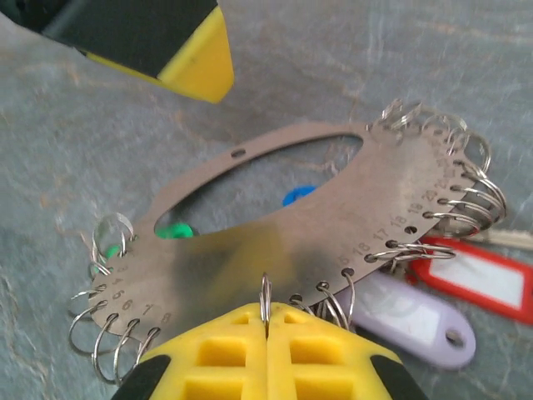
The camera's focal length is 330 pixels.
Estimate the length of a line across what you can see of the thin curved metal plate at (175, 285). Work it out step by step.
Physical size ≈ 15.4 cm
Edges: (106, 299), (446, 149)
Apparent size = √((446 - 106)² + (299 - 149)²) = 372 px
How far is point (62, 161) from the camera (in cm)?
23.0
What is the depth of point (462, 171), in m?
0.130
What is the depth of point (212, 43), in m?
0.124
